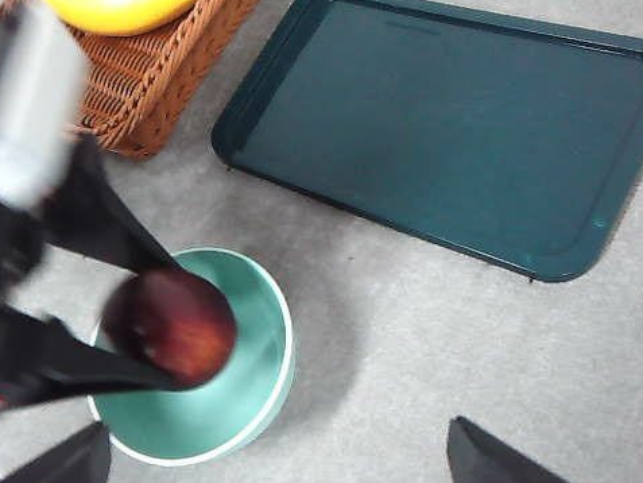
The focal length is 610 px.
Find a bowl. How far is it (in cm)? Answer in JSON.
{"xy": [258, 362], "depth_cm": 35.2}
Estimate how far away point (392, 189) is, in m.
0.38
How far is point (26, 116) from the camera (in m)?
0.19
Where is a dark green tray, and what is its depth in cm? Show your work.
Position in the image: (444, 120)
Endpoints: (267, 43), (640, 176)
Size in the image = sqrt((640 - 267)^2 + (176 - 43)^2) = 396 px
Actual size ≈ 26.9 cm
Distance from the camera = focal length * actual size / size in the image = 610 * 26.9 / 396 = 41.4 cm
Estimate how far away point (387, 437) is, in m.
0.33
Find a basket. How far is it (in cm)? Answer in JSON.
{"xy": [162, 65], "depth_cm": 40.3}
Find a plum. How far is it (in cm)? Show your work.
Position in the image: (170, 324)
Endpoints: (116, 290), (230, 353)
Size in the image = sqrt((230 - 116)^2 + (353 - 290)^2) = 130 px
Actual size ≈ 6.0 cm
Distance from the camera = focal length * actual size / size in the image = 610 * 6.0 / 130 = 28.2 cm
